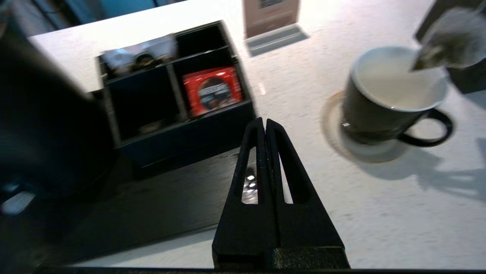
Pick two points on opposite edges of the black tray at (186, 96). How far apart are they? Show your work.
Physical size ~ 16.5 cm
Edge pixels: (110, 122), (244, 78)
Size in the image = sqrt((244 - 110)**2 + (122 - 78)**2) = 141 px
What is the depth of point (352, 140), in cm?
32.3
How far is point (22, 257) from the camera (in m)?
0.27
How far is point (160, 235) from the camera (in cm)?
27.5
